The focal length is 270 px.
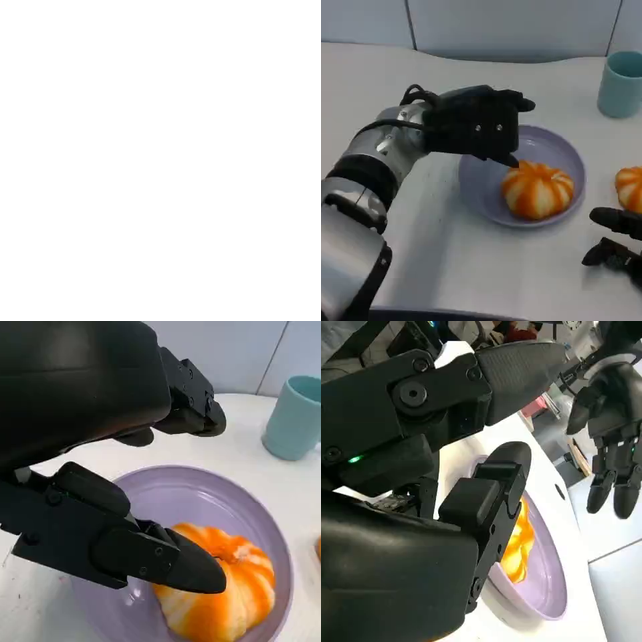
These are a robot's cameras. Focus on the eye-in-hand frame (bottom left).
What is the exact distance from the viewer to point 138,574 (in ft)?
0.348

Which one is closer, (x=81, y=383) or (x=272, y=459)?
(x=81, y=383)

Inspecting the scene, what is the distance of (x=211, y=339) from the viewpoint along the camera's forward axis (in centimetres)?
41.9

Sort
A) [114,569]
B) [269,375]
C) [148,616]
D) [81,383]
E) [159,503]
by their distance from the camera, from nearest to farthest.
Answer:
[81,383] < [114,569] < [148,616] < [159,503] < [269,375]

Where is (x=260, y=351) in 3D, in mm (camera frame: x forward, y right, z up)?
(429, 167, 219)

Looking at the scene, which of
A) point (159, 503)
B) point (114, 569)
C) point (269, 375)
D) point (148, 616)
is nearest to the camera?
point (114, 569)

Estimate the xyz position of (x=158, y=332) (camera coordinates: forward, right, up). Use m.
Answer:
(0.413, -0.004, 0.236)

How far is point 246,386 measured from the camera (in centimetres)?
48.5

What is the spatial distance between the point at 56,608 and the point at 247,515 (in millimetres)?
204

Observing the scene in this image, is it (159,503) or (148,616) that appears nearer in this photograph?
(148,616)

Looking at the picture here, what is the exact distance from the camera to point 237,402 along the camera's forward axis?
18.56 inches

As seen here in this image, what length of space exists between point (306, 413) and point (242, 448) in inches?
3.91

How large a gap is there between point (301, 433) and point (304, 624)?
230 mm

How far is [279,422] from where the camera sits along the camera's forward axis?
13.83 inches

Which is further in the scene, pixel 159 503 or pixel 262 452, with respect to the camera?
pixel 262 452

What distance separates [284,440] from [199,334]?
0.215m

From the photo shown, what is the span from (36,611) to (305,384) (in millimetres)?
412

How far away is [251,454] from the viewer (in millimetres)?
380

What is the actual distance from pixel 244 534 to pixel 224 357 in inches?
12.44

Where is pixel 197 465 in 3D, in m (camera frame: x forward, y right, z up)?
(0.354, 0.050, 0.022)

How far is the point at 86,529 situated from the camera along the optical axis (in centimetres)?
9.4

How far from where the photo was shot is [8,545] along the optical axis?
254 millimetres

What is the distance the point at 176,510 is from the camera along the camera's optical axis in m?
0.290
